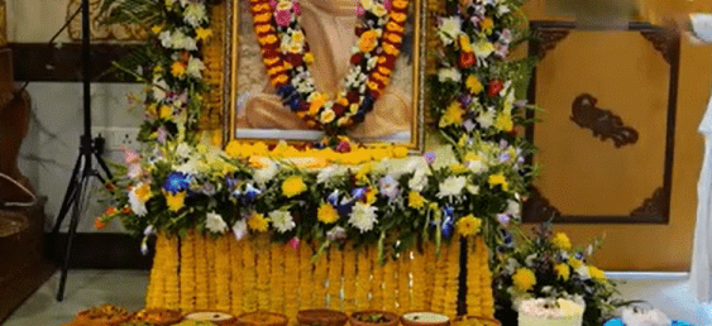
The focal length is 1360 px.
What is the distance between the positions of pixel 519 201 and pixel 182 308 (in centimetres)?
142

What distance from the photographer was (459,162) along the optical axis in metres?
5.51

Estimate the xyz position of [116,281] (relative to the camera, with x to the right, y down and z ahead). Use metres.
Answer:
(-1.16, 0.58, 6.63)

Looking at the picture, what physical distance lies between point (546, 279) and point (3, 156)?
2700 mm

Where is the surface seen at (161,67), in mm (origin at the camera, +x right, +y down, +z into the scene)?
(-829, -406, 5816)

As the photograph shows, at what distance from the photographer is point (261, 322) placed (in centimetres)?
401

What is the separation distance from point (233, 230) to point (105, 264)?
188cm

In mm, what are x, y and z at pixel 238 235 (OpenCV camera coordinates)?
(-444, 274, 5145)

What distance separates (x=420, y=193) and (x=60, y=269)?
2.39 metres

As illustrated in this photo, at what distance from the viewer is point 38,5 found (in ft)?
21.9

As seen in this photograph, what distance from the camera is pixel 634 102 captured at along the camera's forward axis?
22.2 feet

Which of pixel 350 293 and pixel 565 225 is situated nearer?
pixel 350 293

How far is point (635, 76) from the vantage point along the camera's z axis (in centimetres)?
676

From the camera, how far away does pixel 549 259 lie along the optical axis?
584 centimetres

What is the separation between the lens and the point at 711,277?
5.68m

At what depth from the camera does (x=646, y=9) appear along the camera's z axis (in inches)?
252

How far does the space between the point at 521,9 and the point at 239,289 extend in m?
2.19

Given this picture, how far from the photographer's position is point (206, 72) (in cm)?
592

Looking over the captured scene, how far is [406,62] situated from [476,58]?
0.99ft

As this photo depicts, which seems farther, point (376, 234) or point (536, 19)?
point (536, 19)
